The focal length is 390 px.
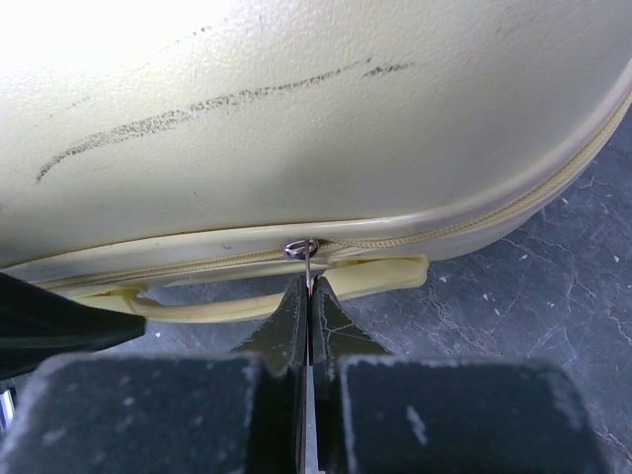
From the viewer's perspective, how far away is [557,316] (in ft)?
0.71

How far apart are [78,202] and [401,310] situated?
7.60 inches

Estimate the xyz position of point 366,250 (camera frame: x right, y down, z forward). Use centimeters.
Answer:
(1.8, 0.4, 14.0)

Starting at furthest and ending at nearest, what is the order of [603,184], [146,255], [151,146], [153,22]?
[603,184] > [146,255] > [151,146] > [153,22]

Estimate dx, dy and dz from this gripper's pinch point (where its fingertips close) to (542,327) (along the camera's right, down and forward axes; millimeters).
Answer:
(131, 34, 69)

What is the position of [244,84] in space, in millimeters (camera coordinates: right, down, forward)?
(-14, -31, 76)

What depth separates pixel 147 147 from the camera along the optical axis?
9.2 cm

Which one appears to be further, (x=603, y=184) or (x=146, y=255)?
(x=603, y=184)

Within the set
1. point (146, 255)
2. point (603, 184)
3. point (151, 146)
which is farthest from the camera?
point (603, 184)

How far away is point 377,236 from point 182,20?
0.274 feet

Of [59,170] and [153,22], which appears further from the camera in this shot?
[59,170]

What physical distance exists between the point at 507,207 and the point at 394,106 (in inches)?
2.39

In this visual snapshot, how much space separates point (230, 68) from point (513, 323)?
0.22 meters

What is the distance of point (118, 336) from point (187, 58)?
0.454ft

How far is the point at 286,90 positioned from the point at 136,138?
3.9cm

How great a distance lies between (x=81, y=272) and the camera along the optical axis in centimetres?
16.2

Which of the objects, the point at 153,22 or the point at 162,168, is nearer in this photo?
the point at 153,22

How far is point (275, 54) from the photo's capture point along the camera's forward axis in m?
0.07

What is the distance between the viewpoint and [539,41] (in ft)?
0.23

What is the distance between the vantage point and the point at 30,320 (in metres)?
0.14

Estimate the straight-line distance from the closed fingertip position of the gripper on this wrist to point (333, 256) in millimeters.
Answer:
13

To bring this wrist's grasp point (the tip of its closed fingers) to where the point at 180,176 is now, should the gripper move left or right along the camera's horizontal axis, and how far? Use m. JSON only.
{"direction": "left", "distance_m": 0.033}

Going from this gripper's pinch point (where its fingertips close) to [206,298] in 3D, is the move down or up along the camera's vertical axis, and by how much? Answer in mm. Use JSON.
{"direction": "down", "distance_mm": 31}

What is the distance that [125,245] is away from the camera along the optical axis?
13.9 centimetres

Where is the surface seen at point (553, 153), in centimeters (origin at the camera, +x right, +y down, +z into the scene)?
(6.2, -2.2, 9.9)

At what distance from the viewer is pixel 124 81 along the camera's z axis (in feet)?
0.25

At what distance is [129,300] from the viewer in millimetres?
212
